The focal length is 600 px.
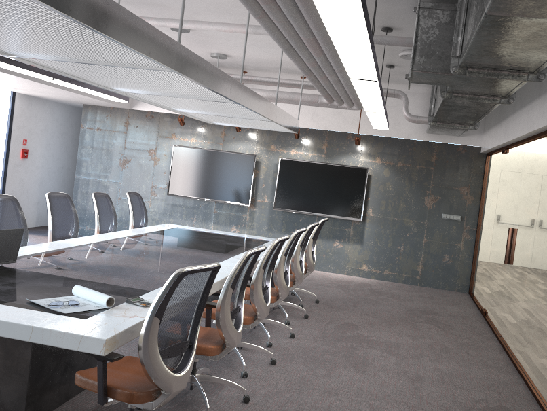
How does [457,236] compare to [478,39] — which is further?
[457,236]

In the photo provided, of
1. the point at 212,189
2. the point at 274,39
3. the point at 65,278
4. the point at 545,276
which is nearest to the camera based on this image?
the point at 65,278

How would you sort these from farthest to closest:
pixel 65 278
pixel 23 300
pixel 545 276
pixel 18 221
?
pixel 18 221 > pixel 545 276 > pixel 65 278 > pixel 23 300

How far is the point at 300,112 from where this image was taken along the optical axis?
10.9 metres

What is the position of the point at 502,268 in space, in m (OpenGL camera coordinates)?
(2.93, -0.81, -7.64)

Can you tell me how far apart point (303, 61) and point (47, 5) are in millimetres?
3701

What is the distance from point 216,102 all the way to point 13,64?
7.34 feet

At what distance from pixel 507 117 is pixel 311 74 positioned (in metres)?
2.99

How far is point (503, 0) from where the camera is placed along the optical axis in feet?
9.56

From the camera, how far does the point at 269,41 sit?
7738 millimetres

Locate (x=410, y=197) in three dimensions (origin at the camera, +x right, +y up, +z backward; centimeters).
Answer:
(242, 14, -1052)

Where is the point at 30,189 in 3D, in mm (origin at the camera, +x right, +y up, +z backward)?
(-4760, 310, -11959)

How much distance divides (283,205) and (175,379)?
302 inches

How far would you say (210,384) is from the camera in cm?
473

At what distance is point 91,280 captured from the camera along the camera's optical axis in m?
4.44

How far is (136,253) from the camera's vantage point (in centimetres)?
591

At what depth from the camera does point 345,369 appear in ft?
17.9

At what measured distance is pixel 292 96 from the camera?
910 centimetres

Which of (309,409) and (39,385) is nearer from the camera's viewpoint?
(39,385)

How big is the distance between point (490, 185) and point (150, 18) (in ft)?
19.4

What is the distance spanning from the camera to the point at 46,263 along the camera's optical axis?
487 cm

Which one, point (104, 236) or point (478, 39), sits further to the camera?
point (104, 236)

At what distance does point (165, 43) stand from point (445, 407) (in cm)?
348
